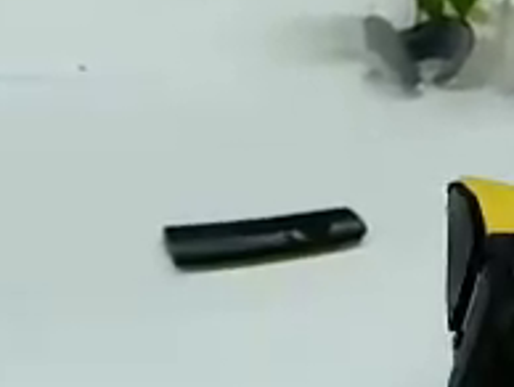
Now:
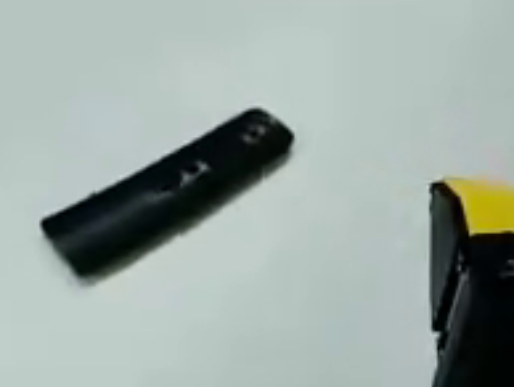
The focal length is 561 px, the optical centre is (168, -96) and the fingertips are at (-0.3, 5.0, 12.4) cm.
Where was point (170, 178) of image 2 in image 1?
[268, 230]
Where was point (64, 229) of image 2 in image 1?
[178, 238]
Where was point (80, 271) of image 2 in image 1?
[182, 267]
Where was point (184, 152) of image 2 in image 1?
[283, 219]
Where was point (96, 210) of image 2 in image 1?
[206, 233]
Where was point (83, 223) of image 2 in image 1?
[193, 239]
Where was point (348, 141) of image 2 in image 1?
[414, 246]
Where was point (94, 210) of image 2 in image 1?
[204, 233]
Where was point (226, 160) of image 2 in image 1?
[314, 233]
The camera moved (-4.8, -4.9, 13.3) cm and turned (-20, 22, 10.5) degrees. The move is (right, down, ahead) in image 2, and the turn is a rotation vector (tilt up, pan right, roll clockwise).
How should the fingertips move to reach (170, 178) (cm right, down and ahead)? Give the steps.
In image 1: (268, 230)
Lens distortion: too large to triangulate
Depth ≈ 26.5 cm
Right of the camera ≈ 0.1 cm
Down from the camera ≈ 14.1 cm
Offset = (right, down, depth) - fingertips = (0.1, 14.1, 26.5) - (-0.3, 5.0, 12.4) = (0.4, 9.1, 14.1) cm
Would the fingertips close on that exact spot? no
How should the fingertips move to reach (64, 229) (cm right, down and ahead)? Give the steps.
In image 1: (178, 238)
Lens distortion: large, but it mostly cancels out here
Without the rotation = (178, 238) rotated by (20, -22, -10.5) degrees = (6, 32)
Parallax in y = 32 - 229 = -197 px
Pixels from centre = 32 - (-96) = 128 px
Depth = (focal length * move down - pixels from centre * move ahead) / parallax = (561 * (-4.9) - 128 * 13.3) / (-197) = (-2748.9 - 1702.4) / (-197) = -4451.3 / (-197) = 22.6 cm
Right of the camera ≈ -4.8 cm
Down from the camera ≈ 15.0 cm
Offset = (right, down, depth) - fingertips = (-4.8, 15.0, 22.6) - (-0.3, 5.0, 12.4) = (-4.5, 10.0, 10.2) cm
Would the fingertips close on that exact spot? no
